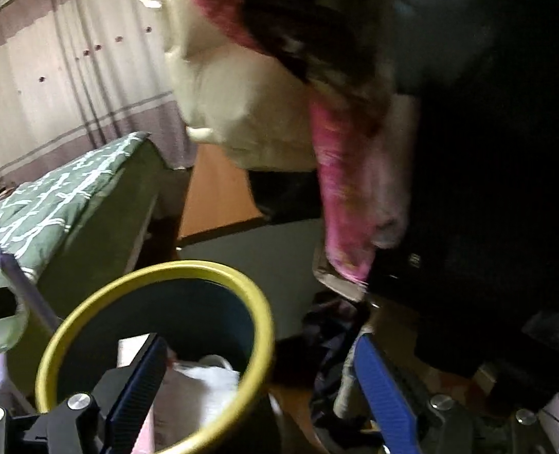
Where along the depth axis is the point at (x=427, y=417), counting from the camera? Tell me briefly. Answer: I'd say 0.07 m.
Say how far the point at (x=179, y=347) is from the point at (x=92, y=75). Tell me briefly. Answer: Looks like 3.12 m.
what depth is the point at (x=72, y=20) at
Tell me briefly. Answer: The depth is 2.09 m.
Estimate depth: the point at (x=168, y=203). Tell me briefly. Answer: 2.21 m or so.
For this image, determine the depth of the point at (x=331, y=451). Tell me briefly. Answer: 0.65 m.
Which is closer to the camera if you compare the point at (x=5, y=193) and the point at (x=179, y=347)? Tell me briefly. Answer: The point at (x=179, y=347) sits closer.
